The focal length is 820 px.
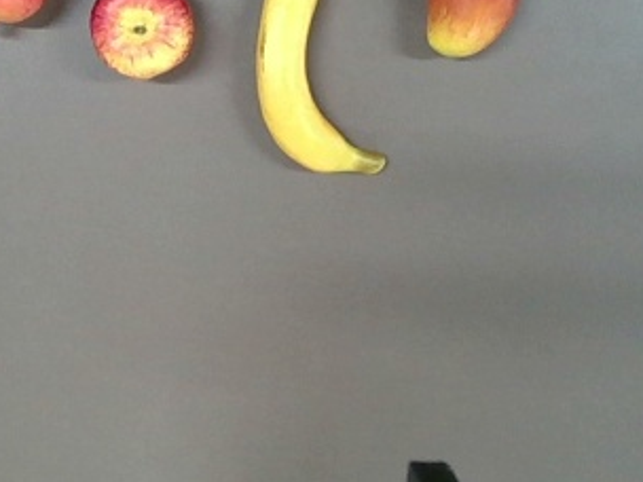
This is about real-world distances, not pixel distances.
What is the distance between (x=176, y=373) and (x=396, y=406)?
18.1 cm

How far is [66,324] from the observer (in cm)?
65.2

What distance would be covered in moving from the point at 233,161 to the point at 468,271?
0.667 feet

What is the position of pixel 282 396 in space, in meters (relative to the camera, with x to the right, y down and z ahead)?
(-0.034, 0.126, 0.679)

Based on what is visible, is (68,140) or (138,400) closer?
(68,140)

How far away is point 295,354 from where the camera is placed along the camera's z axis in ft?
2.201

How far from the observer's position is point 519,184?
0.650 meters

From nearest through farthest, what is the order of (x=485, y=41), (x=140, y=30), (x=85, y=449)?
(x=140, y=30) < (x=485, y=41) < (x=85, y=449)

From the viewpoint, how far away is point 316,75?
62.0 centimetres

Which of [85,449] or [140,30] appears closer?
[140,30]

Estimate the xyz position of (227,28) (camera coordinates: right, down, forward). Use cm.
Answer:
(-7.1, -16.0, 60.7)

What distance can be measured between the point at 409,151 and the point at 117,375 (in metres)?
0.296

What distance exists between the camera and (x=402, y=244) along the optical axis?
655mm

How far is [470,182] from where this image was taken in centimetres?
64.7

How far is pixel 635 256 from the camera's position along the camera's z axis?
2.199 feet

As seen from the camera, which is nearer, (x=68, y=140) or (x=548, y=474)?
(x=68, y=140)

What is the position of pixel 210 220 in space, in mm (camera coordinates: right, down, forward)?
(-88, -16, 641)

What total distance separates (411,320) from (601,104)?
0.716 ft

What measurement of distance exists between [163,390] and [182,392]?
0.016m

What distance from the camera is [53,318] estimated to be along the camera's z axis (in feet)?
2.133

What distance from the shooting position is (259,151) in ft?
2.069

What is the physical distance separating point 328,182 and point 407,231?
72mm

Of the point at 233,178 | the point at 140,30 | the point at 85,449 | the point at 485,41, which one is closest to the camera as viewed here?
the point at 140,30
